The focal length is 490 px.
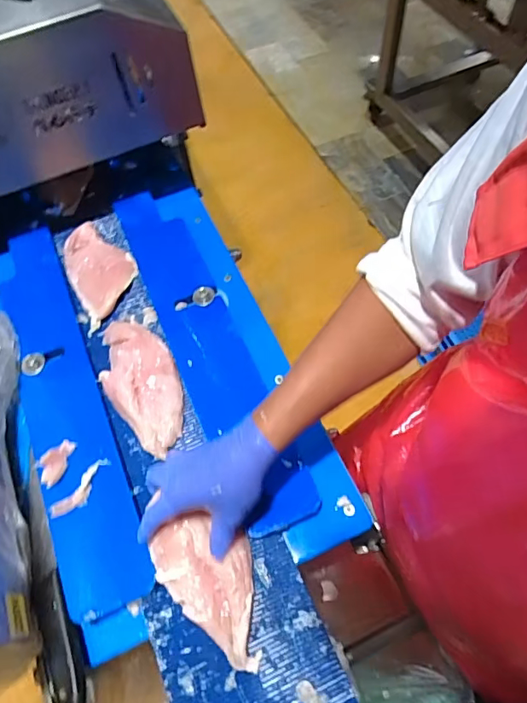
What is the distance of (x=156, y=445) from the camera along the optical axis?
1.883ft

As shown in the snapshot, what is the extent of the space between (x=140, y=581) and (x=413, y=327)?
377 mm

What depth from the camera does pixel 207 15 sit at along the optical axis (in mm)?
2336

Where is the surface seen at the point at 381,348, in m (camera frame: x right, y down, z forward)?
(0.103, -0.003, 0.430)

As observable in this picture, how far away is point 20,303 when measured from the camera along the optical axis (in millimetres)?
673

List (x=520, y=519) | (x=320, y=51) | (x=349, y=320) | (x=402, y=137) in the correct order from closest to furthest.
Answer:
1. (x=520, y=519)
2. (x=349, y=320)
3. (x=402, y=137)
4. (x=320, y=51)

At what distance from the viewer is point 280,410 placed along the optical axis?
437mm

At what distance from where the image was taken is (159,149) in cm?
79.4

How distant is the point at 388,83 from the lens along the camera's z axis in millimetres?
1862

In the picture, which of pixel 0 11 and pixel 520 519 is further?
pixel 0 11

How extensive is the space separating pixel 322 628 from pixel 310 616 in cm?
1.5

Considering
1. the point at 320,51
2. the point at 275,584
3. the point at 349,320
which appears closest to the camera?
the point at 349,320

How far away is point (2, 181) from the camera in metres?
0.651

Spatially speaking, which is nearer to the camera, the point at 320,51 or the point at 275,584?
the point at 275,584

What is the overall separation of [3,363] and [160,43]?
43.3 cm

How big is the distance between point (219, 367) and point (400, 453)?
0.246 meters

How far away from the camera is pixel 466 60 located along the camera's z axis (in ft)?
6.478

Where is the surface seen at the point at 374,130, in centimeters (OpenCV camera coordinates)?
(47.6, -94.6, 210.2)

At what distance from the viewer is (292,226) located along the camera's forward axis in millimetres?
1838

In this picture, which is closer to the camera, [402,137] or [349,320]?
[349,320]

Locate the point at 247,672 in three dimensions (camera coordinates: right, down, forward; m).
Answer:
(-0.015, 0.306, 0.468)

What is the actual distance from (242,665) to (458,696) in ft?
0.695

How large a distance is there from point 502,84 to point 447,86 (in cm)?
49.2
